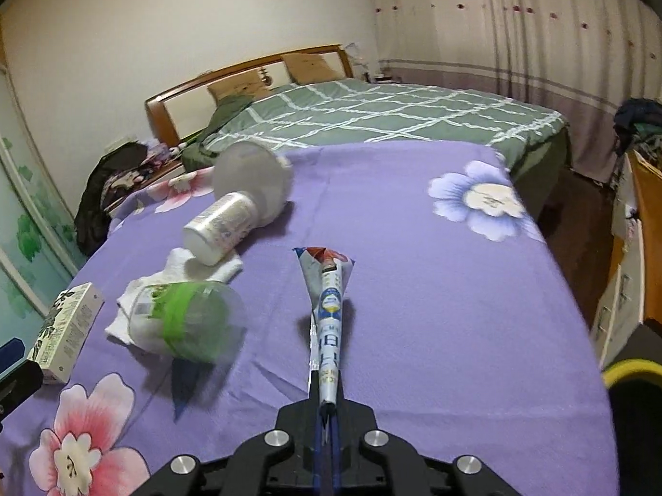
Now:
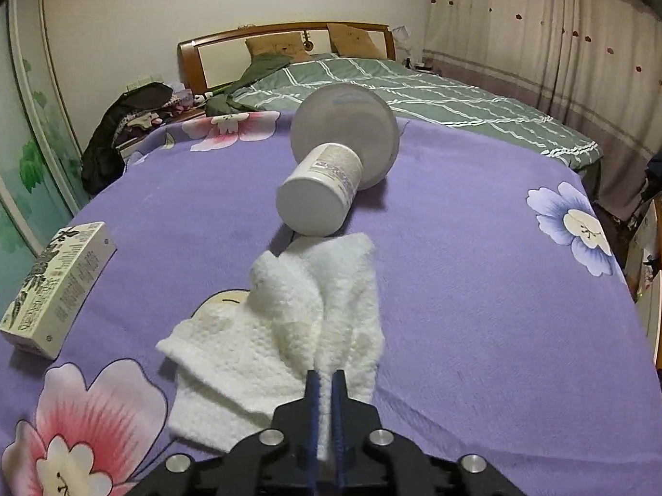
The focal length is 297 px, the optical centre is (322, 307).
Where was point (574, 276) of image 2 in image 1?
[467, 247]
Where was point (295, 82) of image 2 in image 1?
[259, 120]
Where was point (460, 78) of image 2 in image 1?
[420, 80]
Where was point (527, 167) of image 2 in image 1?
[438, 159]
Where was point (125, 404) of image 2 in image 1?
[111, 401]
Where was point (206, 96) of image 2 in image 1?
[180, 147]
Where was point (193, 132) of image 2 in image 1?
[156, 195]
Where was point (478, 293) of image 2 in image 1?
[352, 284]
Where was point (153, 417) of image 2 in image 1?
[127, 405]
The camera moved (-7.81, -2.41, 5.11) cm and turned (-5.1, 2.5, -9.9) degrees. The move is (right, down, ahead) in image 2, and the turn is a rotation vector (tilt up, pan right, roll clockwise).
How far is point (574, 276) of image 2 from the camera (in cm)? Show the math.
Same point in image 1: (467, 247)
Lens distortion: too large to triangulate
Depth ≈ 16.6 cm
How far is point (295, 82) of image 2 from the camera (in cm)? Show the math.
Same point in image 1: (259, 120)
Lens distortion: too large to triangulate
Depth ≈ 141.2 cm
